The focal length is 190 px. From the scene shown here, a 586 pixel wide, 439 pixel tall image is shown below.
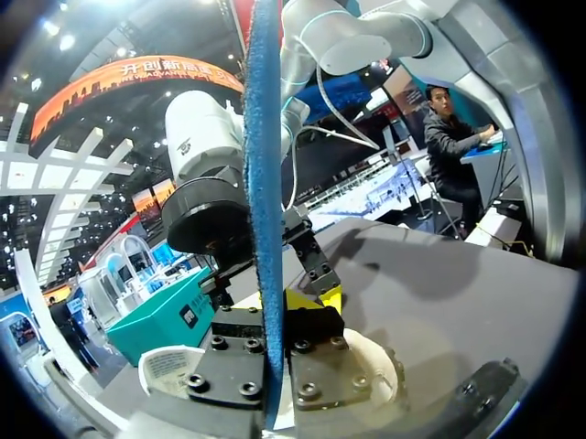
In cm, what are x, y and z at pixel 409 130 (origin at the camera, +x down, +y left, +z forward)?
(-225.2, -312.1, 381.4)

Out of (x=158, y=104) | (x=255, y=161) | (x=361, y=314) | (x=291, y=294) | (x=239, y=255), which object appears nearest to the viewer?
(x=255, y=161)

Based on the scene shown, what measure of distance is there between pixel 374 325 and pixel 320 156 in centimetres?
243.5

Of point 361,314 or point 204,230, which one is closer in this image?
point 204,230

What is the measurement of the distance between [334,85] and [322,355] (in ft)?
9.34

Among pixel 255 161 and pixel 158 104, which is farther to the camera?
pixel 158 104

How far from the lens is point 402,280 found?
0.907ft

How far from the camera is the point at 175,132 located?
0.654 ft

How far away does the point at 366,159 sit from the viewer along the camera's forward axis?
2359 mm

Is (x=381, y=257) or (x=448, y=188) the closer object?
(x=381, y=257)

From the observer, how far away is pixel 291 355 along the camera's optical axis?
0.06 meters

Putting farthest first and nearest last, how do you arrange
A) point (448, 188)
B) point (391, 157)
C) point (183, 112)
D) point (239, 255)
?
point (391, 157) > point (448, 188) > point (183, 112) > point (239, 255)

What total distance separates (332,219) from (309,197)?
0.39 m

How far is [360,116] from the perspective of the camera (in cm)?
246.2

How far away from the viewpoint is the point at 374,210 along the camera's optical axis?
2.21 m

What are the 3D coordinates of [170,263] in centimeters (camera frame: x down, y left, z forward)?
(130.9, 337.6, 482.6)

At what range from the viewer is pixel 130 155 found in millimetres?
4129

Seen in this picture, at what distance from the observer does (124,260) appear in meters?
3.79

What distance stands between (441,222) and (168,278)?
5.72m

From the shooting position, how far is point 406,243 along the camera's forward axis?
1.228 ft

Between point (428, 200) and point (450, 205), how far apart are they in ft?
3.62

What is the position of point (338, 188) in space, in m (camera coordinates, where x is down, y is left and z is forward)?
(-0.372, -0.637, 2.318)

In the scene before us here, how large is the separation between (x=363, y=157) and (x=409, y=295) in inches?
98.72
